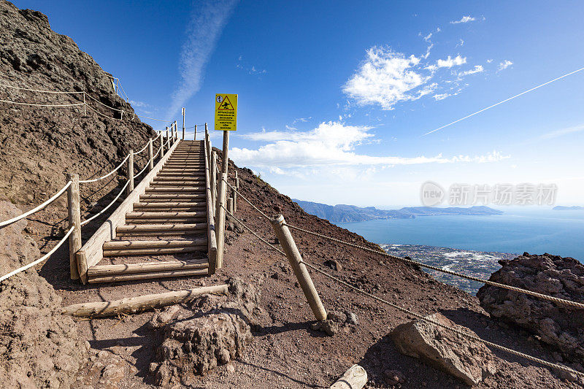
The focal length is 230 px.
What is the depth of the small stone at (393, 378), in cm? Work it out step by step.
Endpoints: (383, 377), (404, 377)
Real size ≈ 24.8 cm
Size in pixels = 404 - 383 = 21 px
Distance = focal length * real size / size in pixels = 230 * 24.8 / 21 = 271.6 cm
